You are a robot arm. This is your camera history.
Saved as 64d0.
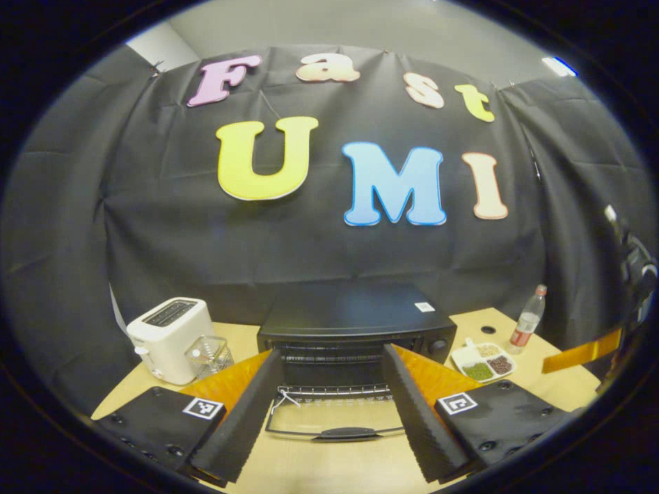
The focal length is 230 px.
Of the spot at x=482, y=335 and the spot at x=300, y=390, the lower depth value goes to the spot at x=300, y=390.
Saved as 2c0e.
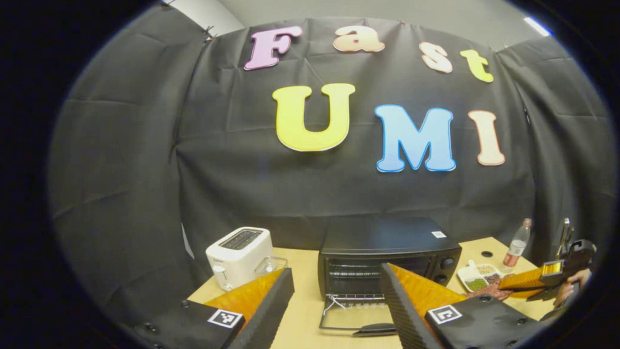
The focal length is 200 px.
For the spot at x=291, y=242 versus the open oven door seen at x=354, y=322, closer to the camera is the open oven door seen at x=354, y=322.
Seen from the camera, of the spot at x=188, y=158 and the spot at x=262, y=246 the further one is the spot at x=188, y=158.
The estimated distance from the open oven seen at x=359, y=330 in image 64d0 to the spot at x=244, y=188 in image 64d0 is 21.7 inches.
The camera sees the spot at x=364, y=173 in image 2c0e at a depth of 28.1 inches.
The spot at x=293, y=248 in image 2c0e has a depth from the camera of 30.3 inches.
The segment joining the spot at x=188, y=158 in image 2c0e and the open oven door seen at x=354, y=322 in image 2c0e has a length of 37.3 inches.
